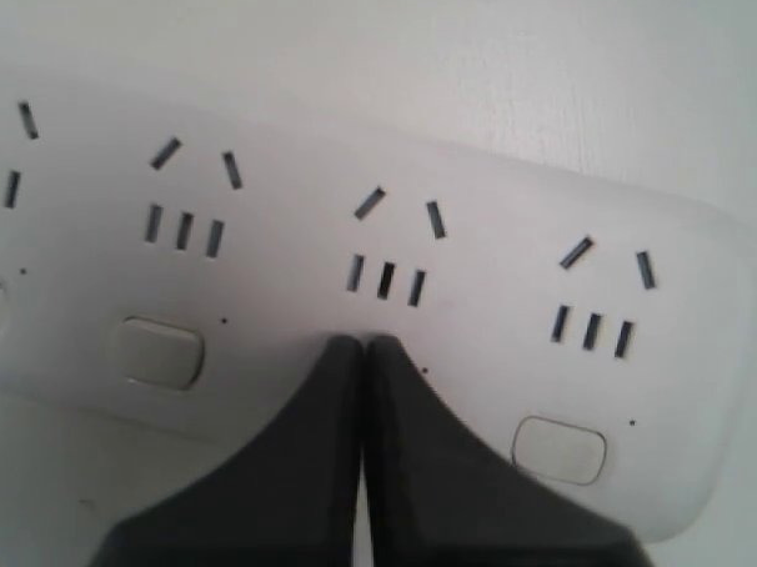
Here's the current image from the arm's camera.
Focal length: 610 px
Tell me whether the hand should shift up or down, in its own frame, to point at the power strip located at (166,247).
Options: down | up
up
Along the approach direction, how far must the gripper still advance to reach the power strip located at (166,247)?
1.8cm.
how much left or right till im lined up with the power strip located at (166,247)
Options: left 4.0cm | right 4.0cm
left 4.0cm
